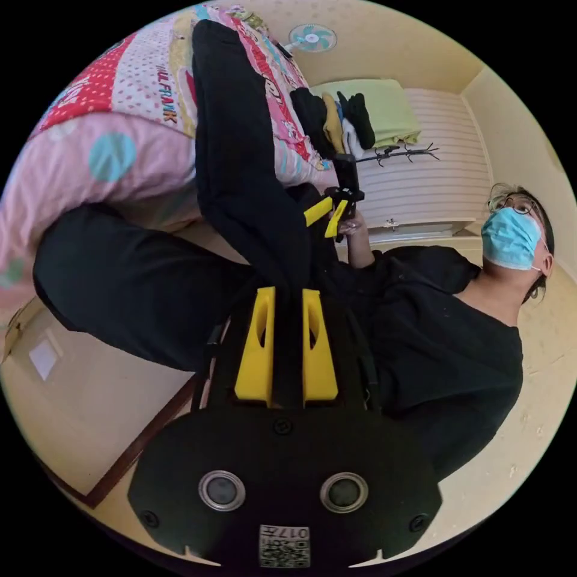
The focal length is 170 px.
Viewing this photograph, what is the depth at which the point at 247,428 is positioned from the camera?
45mm

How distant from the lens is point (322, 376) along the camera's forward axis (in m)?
0.068

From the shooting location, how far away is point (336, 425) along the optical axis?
0.046m

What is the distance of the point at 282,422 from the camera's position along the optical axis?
0.048 m

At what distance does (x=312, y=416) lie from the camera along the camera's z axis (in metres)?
0.049

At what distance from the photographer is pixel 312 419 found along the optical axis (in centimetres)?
4.8
